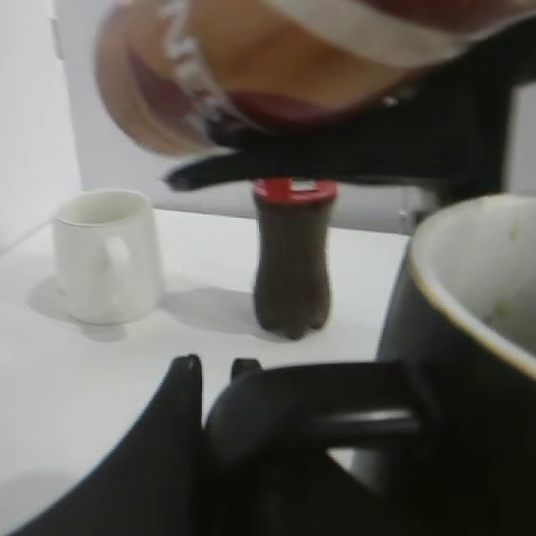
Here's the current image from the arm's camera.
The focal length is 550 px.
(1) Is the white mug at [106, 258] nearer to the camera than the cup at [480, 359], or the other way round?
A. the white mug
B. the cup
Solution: B. the cup
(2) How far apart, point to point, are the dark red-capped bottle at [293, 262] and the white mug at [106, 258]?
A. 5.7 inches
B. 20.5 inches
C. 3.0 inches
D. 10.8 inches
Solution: A. 5.7 inches
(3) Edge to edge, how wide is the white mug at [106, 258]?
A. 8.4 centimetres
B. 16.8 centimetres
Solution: A. 8.4 centimetres
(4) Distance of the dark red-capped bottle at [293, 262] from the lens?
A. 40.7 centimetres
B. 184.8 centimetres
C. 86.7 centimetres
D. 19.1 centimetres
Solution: A. 40.7 centimetres
